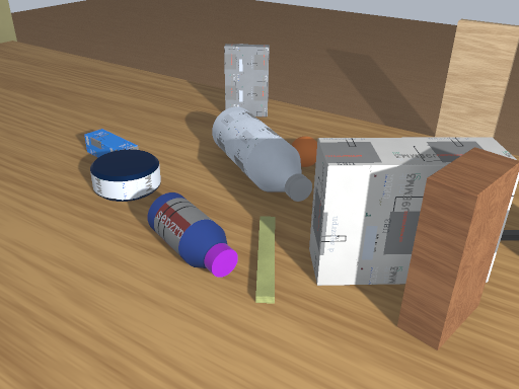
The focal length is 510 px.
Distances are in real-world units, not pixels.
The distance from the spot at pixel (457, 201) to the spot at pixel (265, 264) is 21.0 cm.
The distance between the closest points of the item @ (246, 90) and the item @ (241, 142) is 12.1 cm.
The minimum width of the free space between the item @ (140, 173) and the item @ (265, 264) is 14.6 cm.
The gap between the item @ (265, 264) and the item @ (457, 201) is 11.1 cm.
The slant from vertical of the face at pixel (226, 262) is 0°.
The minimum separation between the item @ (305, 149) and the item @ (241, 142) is 1.6 cm.
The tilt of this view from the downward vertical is 60°.
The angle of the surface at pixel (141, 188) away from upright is 0°.
